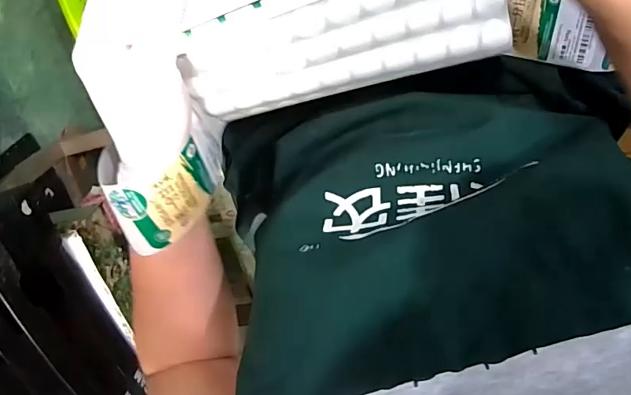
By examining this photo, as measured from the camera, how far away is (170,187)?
0.278m

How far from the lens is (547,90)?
35.7 centimetres

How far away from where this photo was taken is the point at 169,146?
261 millimetres

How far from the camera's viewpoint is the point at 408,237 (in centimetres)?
25.8

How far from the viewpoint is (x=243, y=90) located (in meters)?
0.309

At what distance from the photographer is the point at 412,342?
21.1cm

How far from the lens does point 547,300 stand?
0.194 meters

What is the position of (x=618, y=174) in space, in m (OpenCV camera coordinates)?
(0.169, -0.008, 0.232)

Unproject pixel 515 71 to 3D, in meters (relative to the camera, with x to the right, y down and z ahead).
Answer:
(0.161, -0.098, 0.354)

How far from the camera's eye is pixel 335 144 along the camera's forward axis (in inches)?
14.93

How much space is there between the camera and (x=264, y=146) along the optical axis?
0.420 meters
